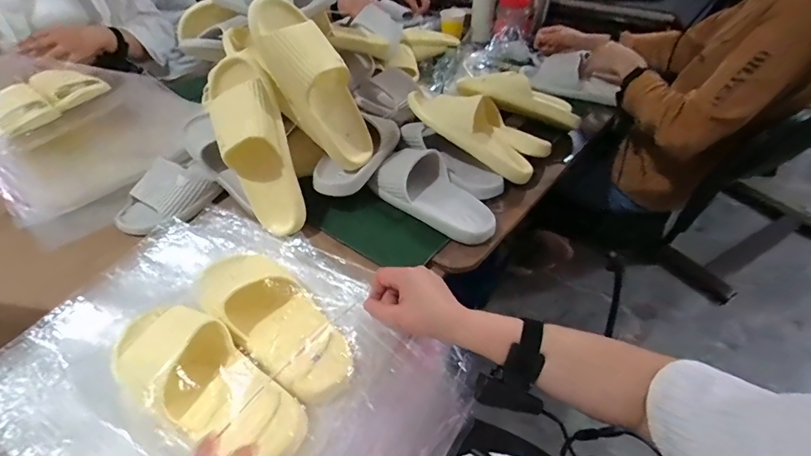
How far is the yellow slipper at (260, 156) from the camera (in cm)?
64.3
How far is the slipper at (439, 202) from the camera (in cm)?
69.1
